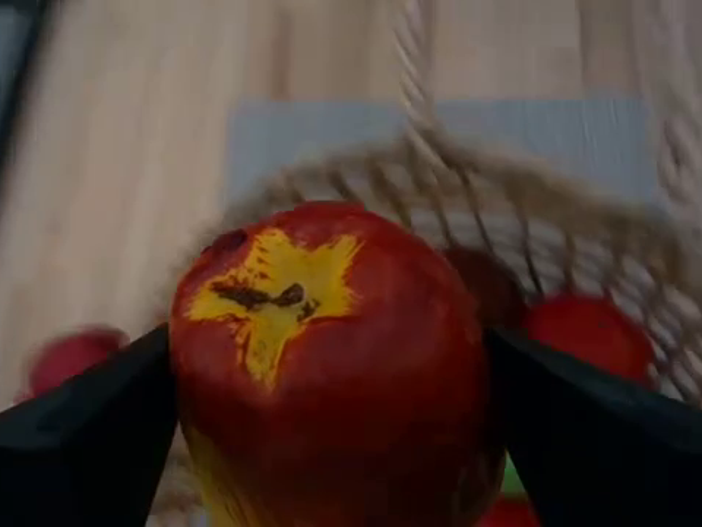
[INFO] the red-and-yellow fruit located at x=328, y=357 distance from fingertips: 3 cm
